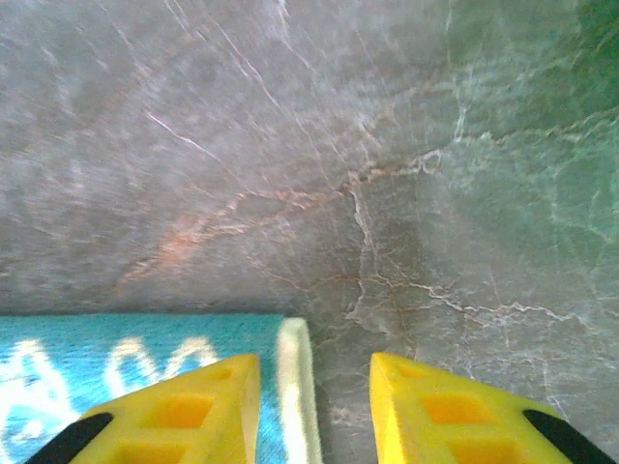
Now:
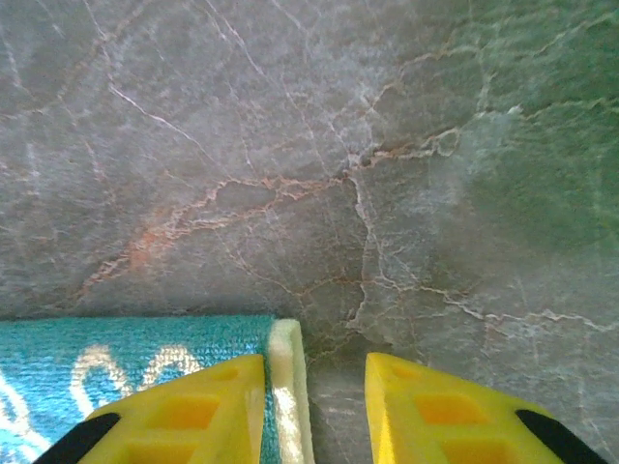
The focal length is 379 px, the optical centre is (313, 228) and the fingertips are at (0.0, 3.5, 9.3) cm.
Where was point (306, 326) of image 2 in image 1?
[312, 318]
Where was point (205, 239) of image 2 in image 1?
[225, 242]
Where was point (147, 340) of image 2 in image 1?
[173, 333]
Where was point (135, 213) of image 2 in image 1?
[165, 220]
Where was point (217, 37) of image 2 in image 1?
[238, 73]
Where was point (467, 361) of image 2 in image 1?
[449, 347]
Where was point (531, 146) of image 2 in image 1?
[500, 165]
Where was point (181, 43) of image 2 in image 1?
[208, 78]
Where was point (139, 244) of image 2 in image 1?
[168, 246]
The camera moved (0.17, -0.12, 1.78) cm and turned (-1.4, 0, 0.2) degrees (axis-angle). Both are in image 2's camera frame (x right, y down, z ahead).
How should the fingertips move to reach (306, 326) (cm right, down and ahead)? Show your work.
Match in image 1: (312, 318)
Lens distortion: small
With the camera's turn undone = (312, 318) rotated by (1.4, 0, -0.2) degrees = (312, 308)
Disparity in y = 308 - 326 = -18 px
Pixels from centre = 308 - 228 = 80 px
Depth = (focal length * move down - pixels from centre * move ahead) / disparity = (379 * (-0.12) - 80 * 1.78) / (-18) = (-45.48 - 142.4) / (-18) = -187.88 / (-18) = 10.4 cm
Right of the camera = (x - centre x) * depth / focal length = (306 - 313) * 10.4 / 379 = -0.2 cm
Down from the camera = (y - centre y) * depth / focal length = (326 - 228) * 10.4 / 379 = 2.7 cm
From the fingertips = (right, down, depth) - fingertips = (-0.2, 2.7, 10.4) - (0.0, 3.5, 9.3) = (-0.2, -0.8, 1.1) cm
Is that point where the fingertips would close? maybe
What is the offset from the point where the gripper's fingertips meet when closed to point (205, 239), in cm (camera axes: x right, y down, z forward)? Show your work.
Match in image 1: (225, 242)
Lens distortion: small
With the camera's turn undone = (225, 242) rotated by (1.4, 0, -0.2) degrees = (225, 233)
Disparity in x = 225 - 205 = 20 px
Pixels from centre = 225 - 313 = -88 px
Depth = (focal length * move right - pixels from centre * move ahead) / disparity = (379 * 0.17 - (-88) * 1.78) / 20 = (64.43 - (-156.64)) / 20 = 221.07 / 20 = 11.1 cm
Right of the camera = (x - centre x) * depth / focal length = (205 - 313) * 11.1 / 379 = -3.2 cm
Down from the camera = (y - centre y) * depth / focal length = (239 - 228) * 11.1 / 379 = 0.3 cm
From the fingertips = (right, down, depth) - fingertips = (-3.2, 0.3, 11.1) - (0.0, 3.5, 9.3) = (-3.2, -3.2, 1.8) cm
Is that point where the fingertips would close? no
